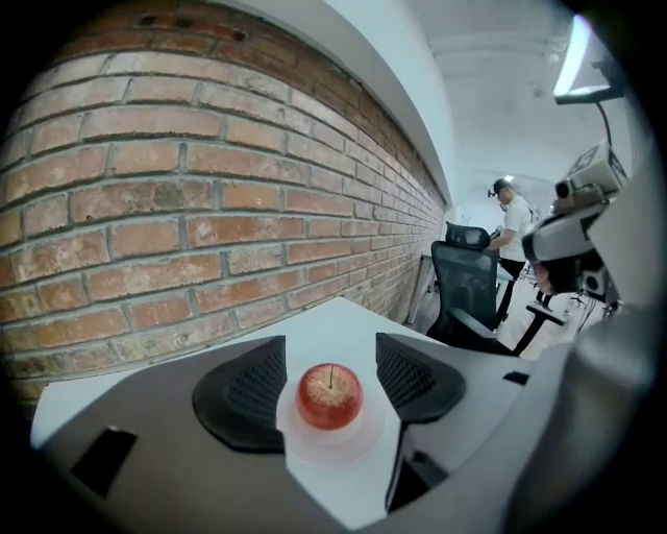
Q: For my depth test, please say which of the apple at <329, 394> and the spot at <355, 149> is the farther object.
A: The spot at <355, 149>.
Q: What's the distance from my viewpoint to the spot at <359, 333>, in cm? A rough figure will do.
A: 34 cm.
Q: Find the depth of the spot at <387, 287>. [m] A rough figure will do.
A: 0.84 m.
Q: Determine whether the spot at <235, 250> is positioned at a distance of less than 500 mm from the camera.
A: Yes.
